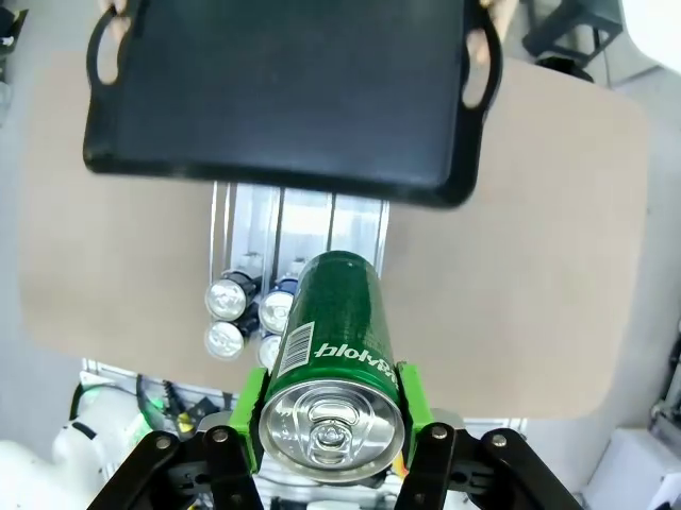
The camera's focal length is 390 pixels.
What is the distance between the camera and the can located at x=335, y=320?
0.153 m or so.
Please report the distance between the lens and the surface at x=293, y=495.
It's 0.806 m away.
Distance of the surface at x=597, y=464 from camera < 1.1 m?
no
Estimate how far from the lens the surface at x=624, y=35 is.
1.275 m, roughly.
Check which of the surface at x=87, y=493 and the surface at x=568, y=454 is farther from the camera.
The surface at x=568, y=454 lies farther out.
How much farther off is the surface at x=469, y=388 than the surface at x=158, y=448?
That's about 0.502 m.
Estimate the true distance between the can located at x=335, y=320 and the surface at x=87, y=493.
Approximately 0.680 m.
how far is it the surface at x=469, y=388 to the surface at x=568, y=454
I'd say 1.572 m.
